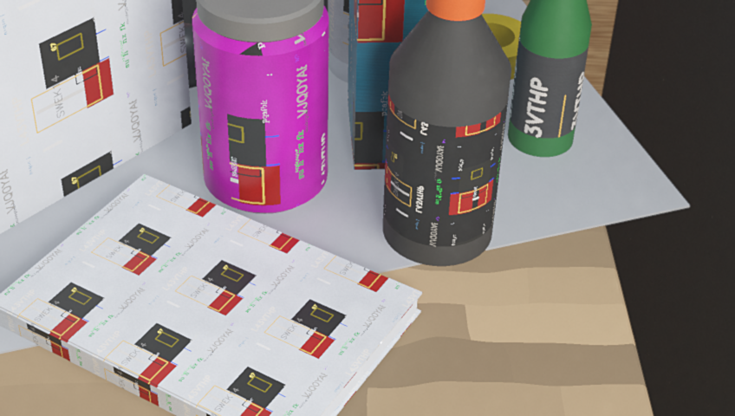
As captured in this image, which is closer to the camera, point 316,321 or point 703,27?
point 316,321

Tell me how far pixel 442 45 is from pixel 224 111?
13.5 cm

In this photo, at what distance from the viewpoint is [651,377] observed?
155.4 cm

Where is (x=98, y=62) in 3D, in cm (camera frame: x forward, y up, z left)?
(73.7, 8.3, 15.4)

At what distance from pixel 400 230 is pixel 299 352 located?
10.6cm

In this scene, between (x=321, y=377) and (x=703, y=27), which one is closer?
(x=321, y=377)

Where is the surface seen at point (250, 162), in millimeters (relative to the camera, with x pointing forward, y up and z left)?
(728, 26, 66)

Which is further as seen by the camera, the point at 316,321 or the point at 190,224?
the point at 190,224

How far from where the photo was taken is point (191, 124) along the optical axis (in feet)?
2.71

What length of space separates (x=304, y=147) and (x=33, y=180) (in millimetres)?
158

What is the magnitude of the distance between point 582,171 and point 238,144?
22.0 cm

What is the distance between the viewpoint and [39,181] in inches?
29.29

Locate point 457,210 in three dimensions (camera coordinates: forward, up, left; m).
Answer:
(0.703, -0.001, -0.049)

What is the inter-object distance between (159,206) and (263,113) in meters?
0.09

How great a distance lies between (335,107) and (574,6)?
0.18 m

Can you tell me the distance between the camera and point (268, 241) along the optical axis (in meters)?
0.72

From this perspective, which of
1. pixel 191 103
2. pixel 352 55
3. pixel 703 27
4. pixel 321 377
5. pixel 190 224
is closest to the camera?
pixel 321 377

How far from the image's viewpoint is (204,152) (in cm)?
75.1

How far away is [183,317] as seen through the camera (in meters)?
0.67

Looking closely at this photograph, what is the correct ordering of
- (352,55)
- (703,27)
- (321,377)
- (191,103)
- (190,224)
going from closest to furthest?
(321,377), (190,224), (352,55), (191,103), (703,27)

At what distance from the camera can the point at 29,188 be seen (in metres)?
0.74

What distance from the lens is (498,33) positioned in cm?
89.7

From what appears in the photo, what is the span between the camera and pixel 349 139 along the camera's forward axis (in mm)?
818
